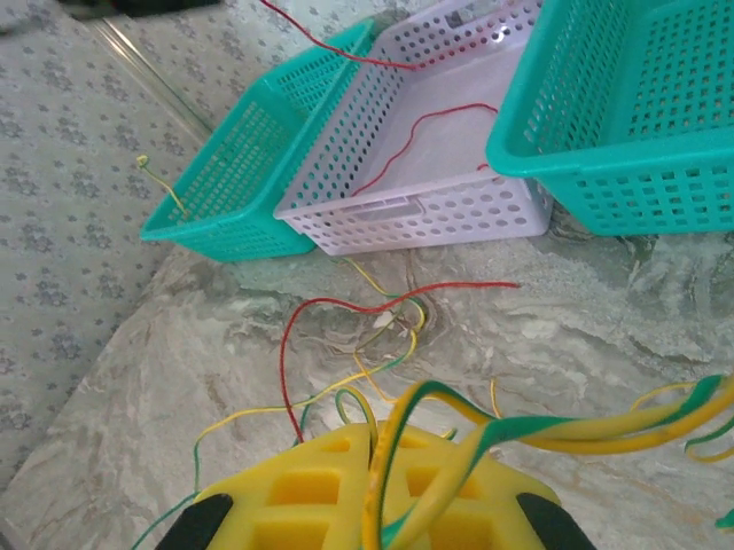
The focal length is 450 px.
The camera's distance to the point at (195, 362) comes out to 52 cm.
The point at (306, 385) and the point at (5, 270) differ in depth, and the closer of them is the point at (306, 385).
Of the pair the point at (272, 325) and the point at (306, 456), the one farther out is the point at (272, 325).
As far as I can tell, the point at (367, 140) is 55 cm from the camera.
